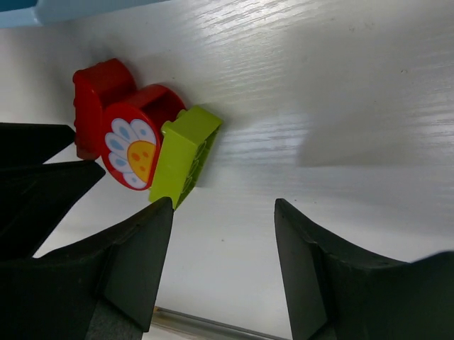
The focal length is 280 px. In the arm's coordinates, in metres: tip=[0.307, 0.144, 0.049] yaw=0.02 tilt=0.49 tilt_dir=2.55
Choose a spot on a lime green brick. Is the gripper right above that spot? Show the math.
Lime green brick: at (184, 154)
Spot straight below the gripper: (247, 168)
Error right in the picture ≈ -0.024 m
Error up in the picture ≈ 0.022 m
Picture right, in the arm's axes = (cos(yaw), sin(yaw)) = (cos(0.02), sin(0.02)) = (1.000, 0.020)
Picture up, in the arm's axes = (-sin(yaw), cos(yaw)) = (-0.020, 1.000)
Move = error right * picture right + error up * picture up = -0.024 * (1.000, 0.020) + 0.022 * (-0.020, 1.000) = (-0.024, 0.022) m
Target = tip + move = (0.307, 0.144) + (-0.024, 0.022) = (0.283, 0.166) m
Distance to move = sqrt((-0.024)^2 + 0.022^2) = 0.033 m
Lined up (within 0.02 m)? 0.033 >= 0.02, so no
